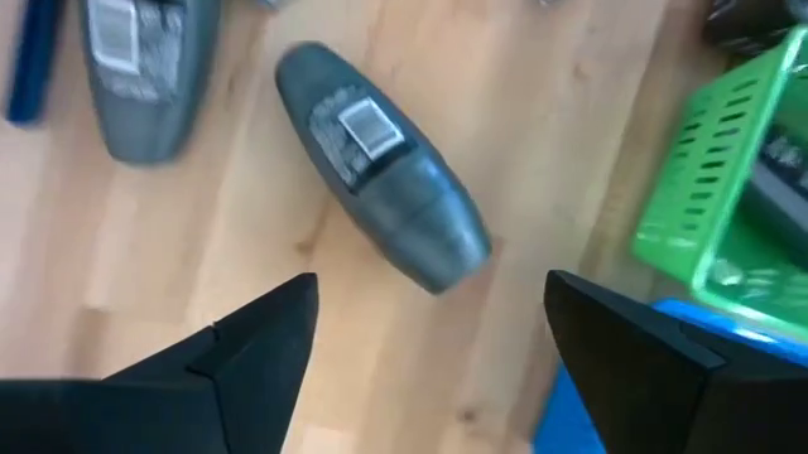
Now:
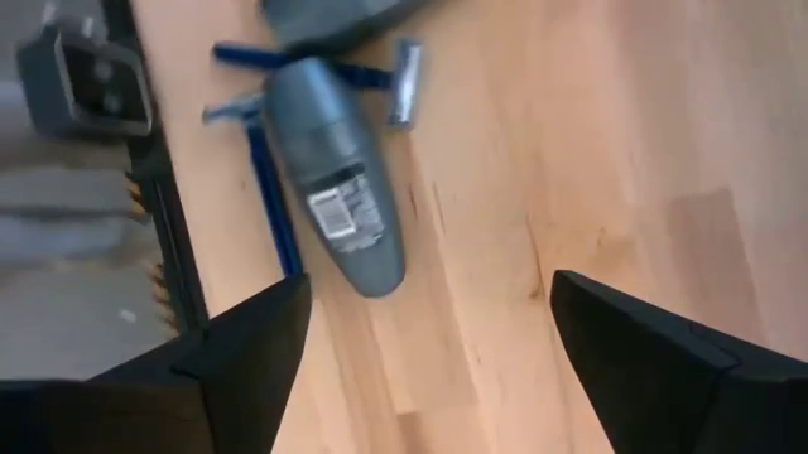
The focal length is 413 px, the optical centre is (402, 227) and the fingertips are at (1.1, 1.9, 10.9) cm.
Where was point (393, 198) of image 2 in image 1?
[207, 72]
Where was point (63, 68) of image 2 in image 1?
out of view
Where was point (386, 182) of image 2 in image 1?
[208, 49]
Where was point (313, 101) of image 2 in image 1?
out of view
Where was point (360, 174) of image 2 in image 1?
[177, 10]
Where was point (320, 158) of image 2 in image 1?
out of view
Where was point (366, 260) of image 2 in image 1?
[135, 114]
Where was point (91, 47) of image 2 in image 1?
out of view
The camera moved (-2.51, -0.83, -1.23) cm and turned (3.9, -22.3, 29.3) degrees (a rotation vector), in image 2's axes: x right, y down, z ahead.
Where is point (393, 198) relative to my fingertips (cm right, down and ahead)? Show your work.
Same point in image 1: (207, 72)
Lens distortion: small
With the camera's turn undone = (207, 72) rotated by (-3.9, 22.3, -29.3) degrees = (340, 181)
Parallax in x = 340 − 393 = -53 px
Pixels from centre = 340 − 402 = -62 px
Depth = (focal length × move right − pixels from centre × move ahead) / parallax = (413 × (-2.51) − (-62) × (-1.23)) / (-53) = (-1036.63 − 76.26) / (-53) = -1112.89 / (-53) = 21.0 cm
Right of the camera = (x − centre x) × depth / focal length = (393 − 402) × 21.0 / 413 = -0.5 cm
Down from the camera = (y − centre y) × depth / focal length = (198 − 227) × 21.0 / 413 = -1.5 cm
From the fingertips = (right, down, depth) − fingertips = (-0.5, -1.5, 21.0) − (1.1, 1.9, 10.9) = (-1.6, -3.4, 10.1) cm
If I closed now, would that point be between the fingertips? no
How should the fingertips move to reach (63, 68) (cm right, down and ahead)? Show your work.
Same point in image 1: out of view, so can't triangulate
Estimated depth ≈ 18.9 cm
Right of the camera ≈ -15.8 cm
Down from the camera ≈ -7.4 cm
From the fingertips = (right, down, depth) − fingertips = (-15.8, -7.4, 18.9) − (1.1, 1.9, 10.9) = (-16.9, -9.3, 8.0) cm
If I closed now, would that point be between the fingertips? no
